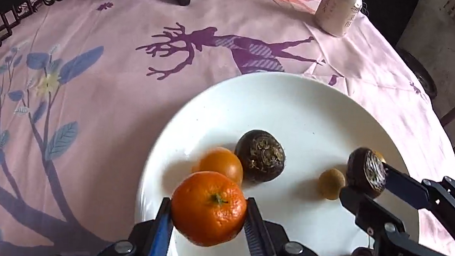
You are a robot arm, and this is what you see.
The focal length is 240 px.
Q: If each object's y is its pixel distance from the top edge of the image, which is farther from zero, the dark passion fruit at <259, 151> or the tangerine at <208, 203>?
A. the dark passion fruit
B. the tangerine
A: B. the tangerine
Q: If both were identical tools, which would look smaller to this wrist camera, the dark passion fruit at <259, 151> or the tangerine at <208, 203>?
A. the dark passion fruit
B. the tangerine
A: A. the dark passion fruit
Q: Considering only the dark passion fruit at <259, 151> and the tangerine at <208, 203>, is the dark passion fruit at <259, 151> in the foreground or the background?
A. the foreground
B. the background
A: B. the background
